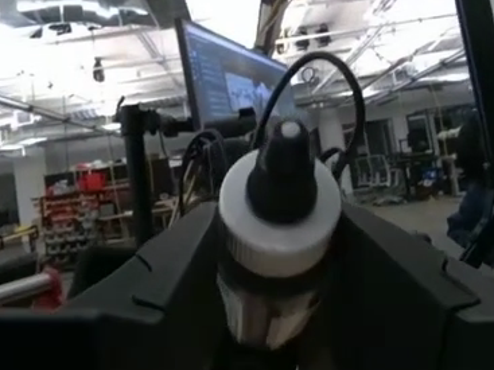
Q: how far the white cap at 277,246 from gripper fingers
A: 1.4 centimetres
